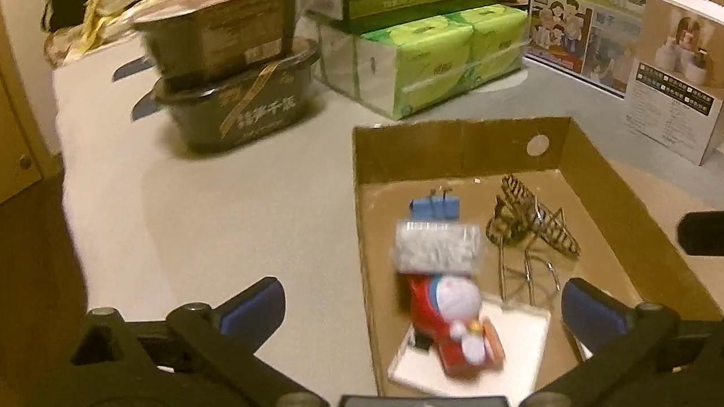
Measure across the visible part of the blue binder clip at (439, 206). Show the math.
Actual size ≈ 4.2 cm
Edges: (409, 206), (459, 206)
Apparent size = 459 − 409 = 50 px
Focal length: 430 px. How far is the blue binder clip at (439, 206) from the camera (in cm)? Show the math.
Distance = focal length × actual size / apparent size = 430 × 4.2 / 50 = 36.1 cm
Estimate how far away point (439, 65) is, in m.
0.495
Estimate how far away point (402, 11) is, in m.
0.504
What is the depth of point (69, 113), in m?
0.537
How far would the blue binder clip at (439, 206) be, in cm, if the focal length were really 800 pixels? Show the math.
Distance = focal length × actual size / apparent size = 800 × 4.2 / 50 = 67.2 cm
